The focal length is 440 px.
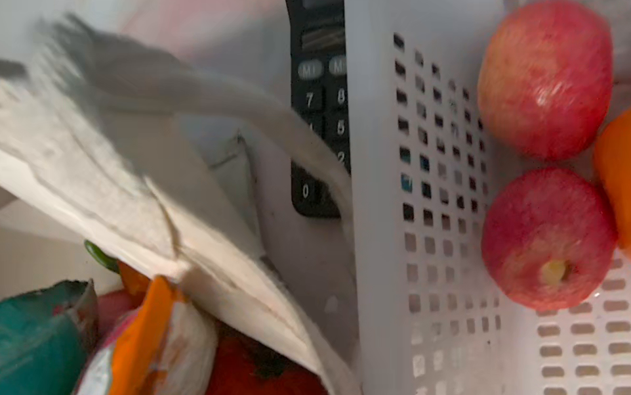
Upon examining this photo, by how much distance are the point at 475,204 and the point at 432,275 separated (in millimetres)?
53

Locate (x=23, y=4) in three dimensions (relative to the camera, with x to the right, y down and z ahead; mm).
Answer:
(-274, -170, 524)

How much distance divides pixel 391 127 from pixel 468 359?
9.4 cm

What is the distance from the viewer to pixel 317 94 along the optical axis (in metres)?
0.279

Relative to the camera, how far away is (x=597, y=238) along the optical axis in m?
0.155

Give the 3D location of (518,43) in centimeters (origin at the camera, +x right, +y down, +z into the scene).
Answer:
(8.2, -5.7, 17.3)

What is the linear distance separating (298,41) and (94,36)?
193mm

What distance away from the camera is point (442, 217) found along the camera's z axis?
0.598 feet

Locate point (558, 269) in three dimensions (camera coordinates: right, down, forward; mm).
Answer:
(98, 27, 161)

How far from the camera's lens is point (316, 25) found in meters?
0.283

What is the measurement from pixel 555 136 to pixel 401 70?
0.226 feet

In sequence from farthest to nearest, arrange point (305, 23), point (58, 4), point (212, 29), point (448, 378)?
point (58, 4)
point (212, 29)
point (305, 23)
point (448, 378)

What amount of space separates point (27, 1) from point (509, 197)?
52.1 cm

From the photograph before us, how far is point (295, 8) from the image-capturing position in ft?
0.953

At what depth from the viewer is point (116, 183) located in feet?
0.364

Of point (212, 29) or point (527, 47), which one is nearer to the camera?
point (527, 47)

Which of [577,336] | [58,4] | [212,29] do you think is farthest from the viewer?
[58,4]

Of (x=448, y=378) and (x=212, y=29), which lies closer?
(x=448, y=378)

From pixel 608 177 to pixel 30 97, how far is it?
0.578 ft

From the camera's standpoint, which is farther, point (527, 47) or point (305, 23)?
point (305, 23)

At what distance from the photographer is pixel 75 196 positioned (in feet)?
0.390

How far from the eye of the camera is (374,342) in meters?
0.144

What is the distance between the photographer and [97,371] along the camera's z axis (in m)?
0.128
